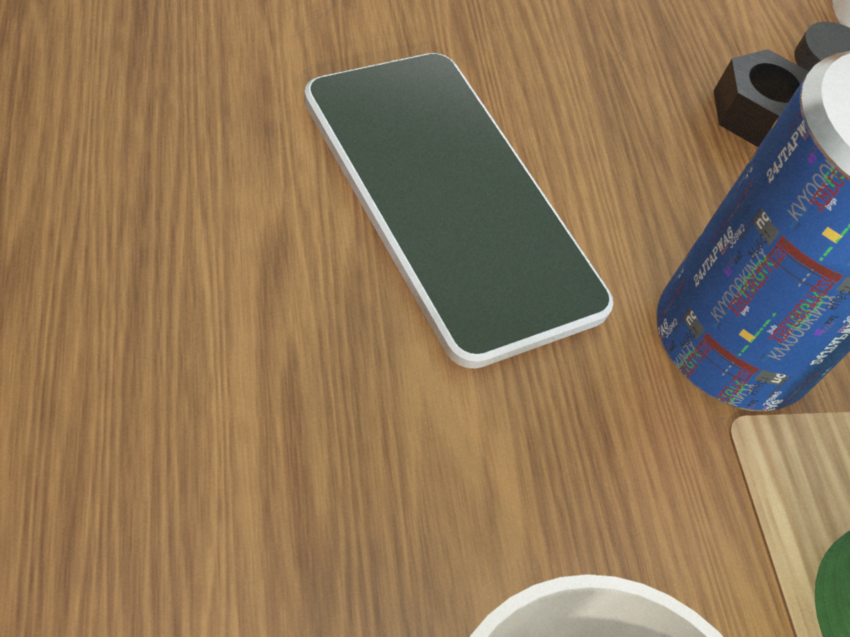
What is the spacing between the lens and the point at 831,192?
0.941ft

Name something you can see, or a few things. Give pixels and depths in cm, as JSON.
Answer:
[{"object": "nut", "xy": [749, 104], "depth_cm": 44.4}]

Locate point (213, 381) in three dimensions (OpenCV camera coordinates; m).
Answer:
(-0.071, 0.021, 0.341)

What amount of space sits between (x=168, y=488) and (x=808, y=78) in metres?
0.23

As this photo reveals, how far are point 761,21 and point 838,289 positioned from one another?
0.817 ft

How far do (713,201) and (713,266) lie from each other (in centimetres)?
10.0

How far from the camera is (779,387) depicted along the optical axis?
0.36 meters

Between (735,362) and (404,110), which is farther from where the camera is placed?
(404,110)

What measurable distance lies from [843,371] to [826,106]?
0.467 feet

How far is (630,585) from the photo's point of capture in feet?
0.79

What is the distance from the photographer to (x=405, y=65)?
0.43m

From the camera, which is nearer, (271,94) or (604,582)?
(604,582)

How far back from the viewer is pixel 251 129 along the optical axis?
16.00 inches

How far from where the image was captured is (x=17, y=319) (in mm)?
340

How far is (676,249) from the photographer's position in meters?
0.41

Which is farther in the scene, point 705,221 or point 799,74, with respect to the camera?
point 799,74

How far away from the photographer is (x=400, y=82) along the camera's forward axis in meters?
0.42

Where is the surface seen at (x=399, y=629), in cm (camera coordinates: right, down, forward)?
(-0.8, 9.5, 30.7)
